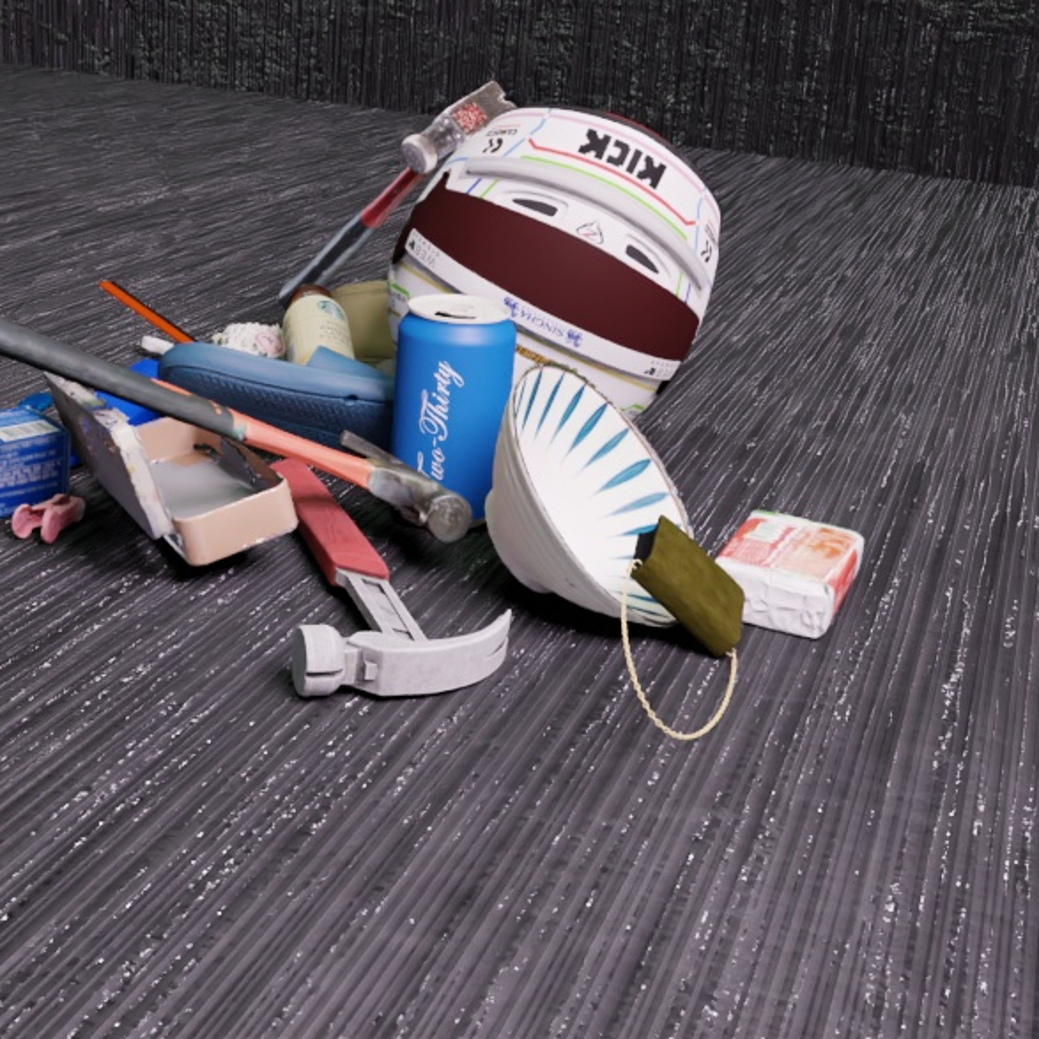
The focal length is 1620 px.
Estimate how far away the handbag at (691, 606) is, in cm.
88.5
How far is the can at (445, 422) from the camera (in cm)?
109.0
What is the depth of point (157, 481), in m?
0.98
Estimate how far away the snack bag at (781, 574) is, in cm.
101.1
